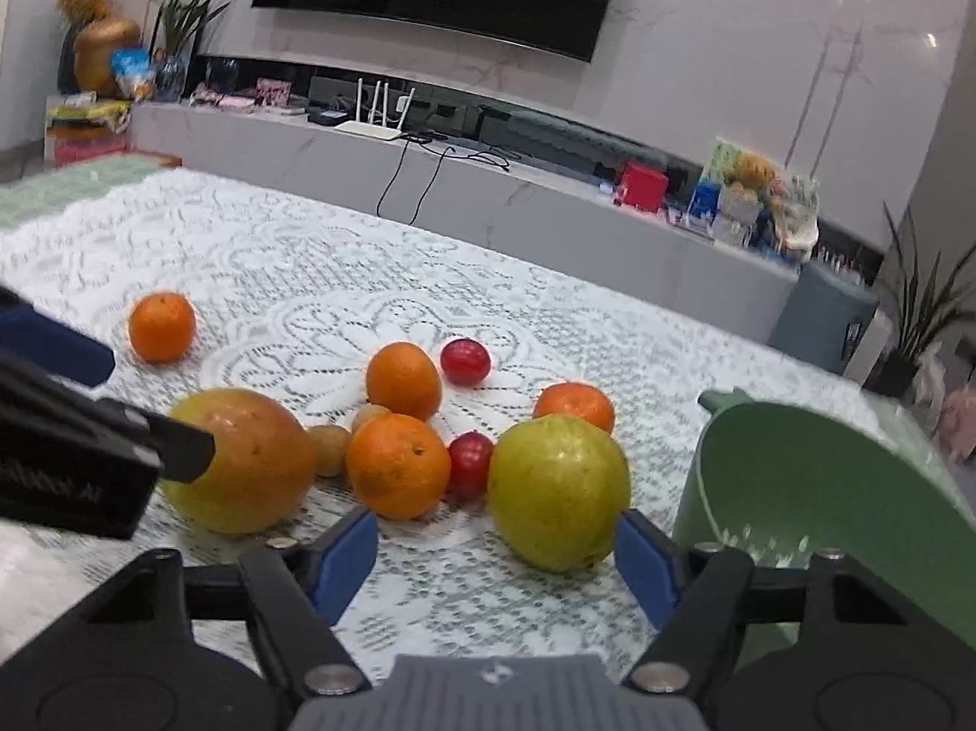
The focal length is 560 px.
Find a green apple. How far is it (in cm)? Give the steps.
Pixel: (557, 491)
Edges: (526, 563), (586, 418)
Apparent size = sqrt((586 - 526)**2 + (563 - 418)**2) = 157 px
Physical size ~ 6.9 cm
Distance from the camera = focal length * physical size / apparent size = 560 * 6.9 / 157 = 24.6 cm
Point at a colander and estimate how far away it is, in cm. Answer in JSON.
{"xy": [841, 502], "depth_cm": 27.6}
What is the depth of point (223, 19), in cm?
162.9
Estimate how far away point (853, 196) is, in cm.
154.8
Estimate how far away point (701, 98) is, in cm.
152.5
